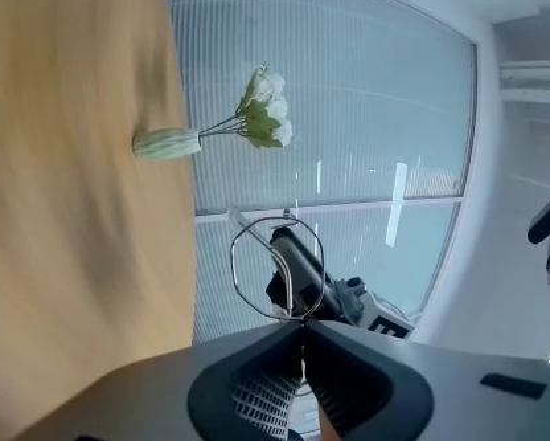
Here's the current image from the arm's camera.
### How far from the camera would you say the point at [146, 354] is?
Its depth is about 27.7 cm.

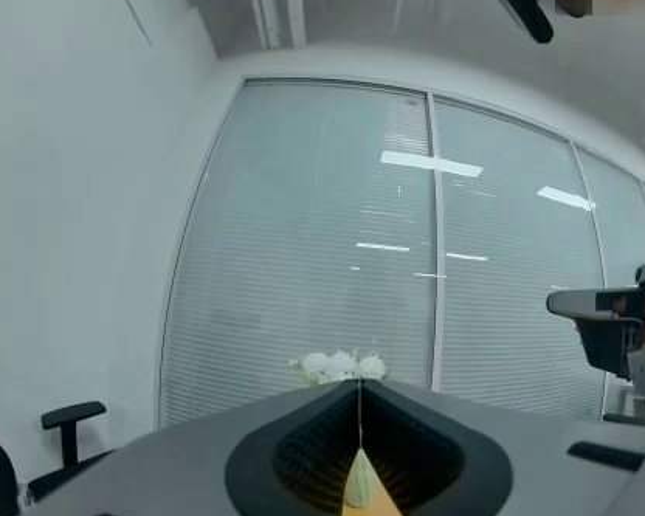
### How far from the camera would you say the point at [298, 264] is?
Its depth is about 90.3 cm.

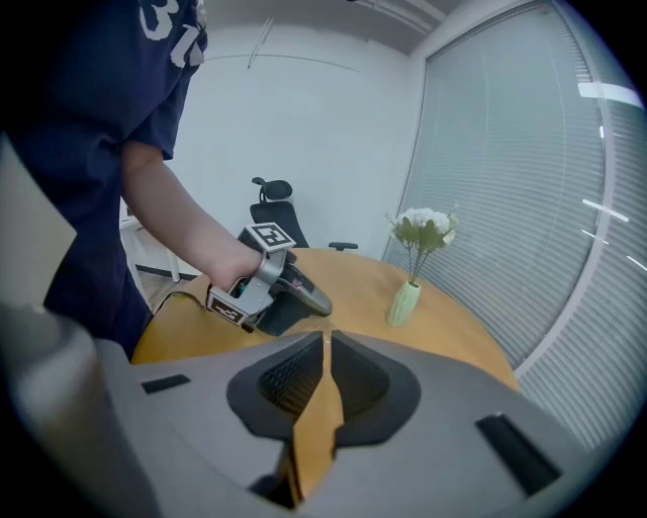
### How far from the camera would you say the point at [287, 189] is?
Its depth is about 102.1 cm.

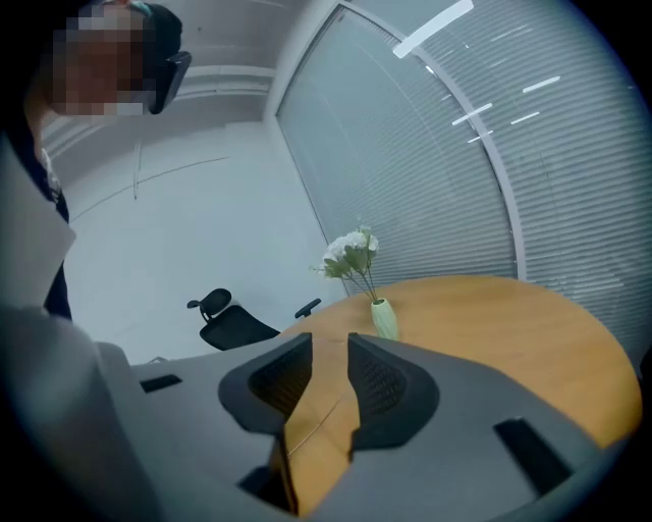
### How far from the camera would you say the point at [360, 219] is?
Its depth is about 86.0 cm.

